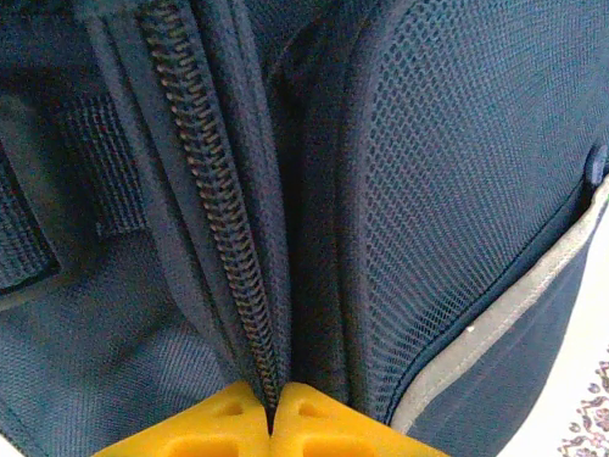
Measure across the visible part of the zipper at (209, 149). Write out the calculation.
Physical size ≈ 5.6 cm
Opposite edges: (160, 0), (272, 341)
Size in pixels = √((272 - 160)² + (341 - 0)²) = 359 px
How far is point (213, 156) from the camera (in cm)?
7.1
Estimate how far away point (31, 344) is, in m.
0.104
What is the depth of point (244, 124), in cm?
7.1
